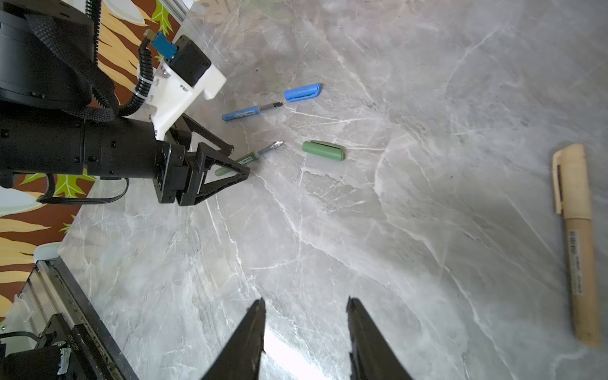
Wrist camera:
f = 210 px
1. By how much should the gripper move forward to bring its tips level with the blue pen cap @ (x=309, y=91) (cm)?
Estimated 27.5cm.
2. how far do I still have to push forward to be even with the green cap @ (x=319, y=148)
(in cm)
Looks like 20.3cm.
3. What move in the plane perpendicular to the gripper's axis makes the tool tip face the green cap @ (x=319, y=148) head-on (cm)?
The offset is 1.9cm to the right and 1.0cm up.
